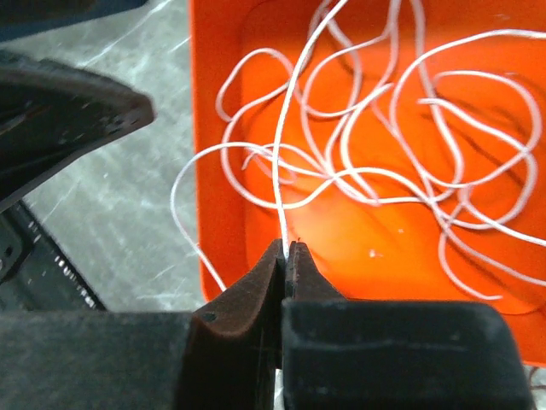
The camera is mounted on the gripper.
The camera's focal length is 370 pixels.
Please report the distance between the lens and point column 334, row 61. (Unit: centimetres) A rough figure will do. Roughly 21cm from the viewpoint.
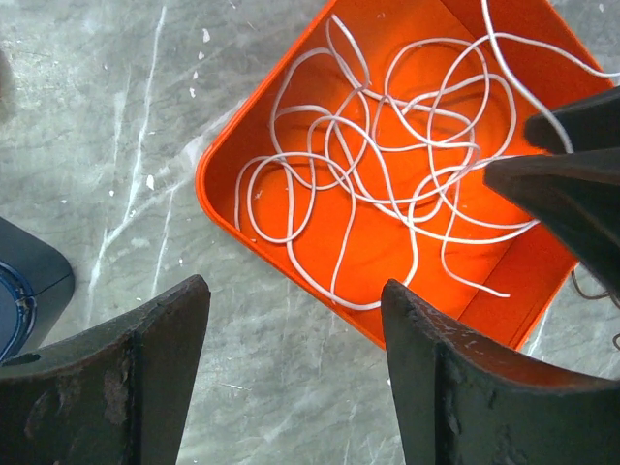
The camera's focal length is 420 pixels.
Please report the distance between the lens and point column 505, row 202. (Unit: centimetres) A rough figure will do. Roughly 27cm from the viewpoint.
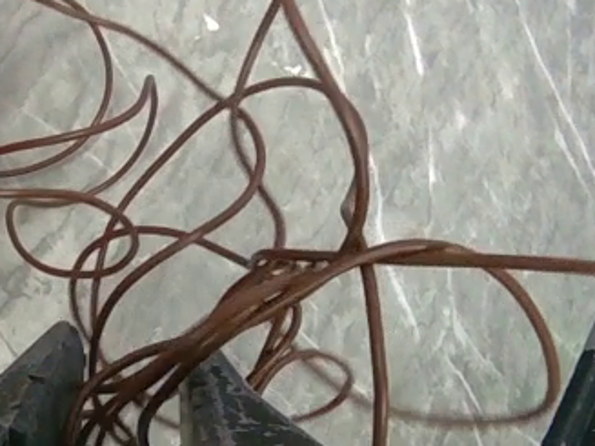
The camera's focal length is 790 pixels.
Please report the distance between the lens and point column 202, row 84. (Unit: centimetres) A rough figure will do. Roughly 26cm from the viewpoint.
